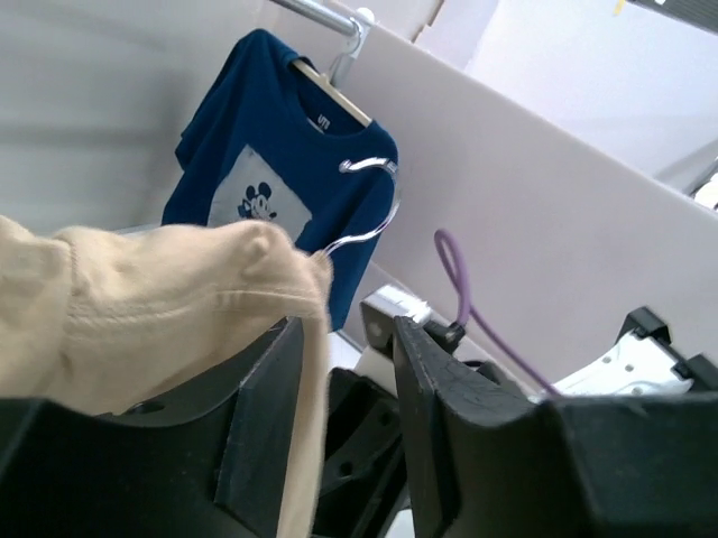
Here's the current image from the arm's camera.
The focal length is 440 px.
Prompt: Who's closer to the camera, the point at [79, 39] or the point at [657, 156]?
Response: Looks like the point at [79, 39].

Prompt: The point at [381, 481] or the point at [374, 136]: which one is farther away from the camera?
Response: The point at [374, 136], by depth.

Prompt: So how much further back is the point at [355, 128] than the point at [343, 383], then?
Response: About 0.36m.

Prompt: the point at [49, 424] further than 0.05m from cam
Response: No.

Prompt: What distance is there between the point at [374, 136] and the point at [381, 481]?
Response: My estimate is 0.47m.

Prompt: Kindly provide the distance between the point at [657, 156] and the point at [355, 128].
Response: roughly 1.57m

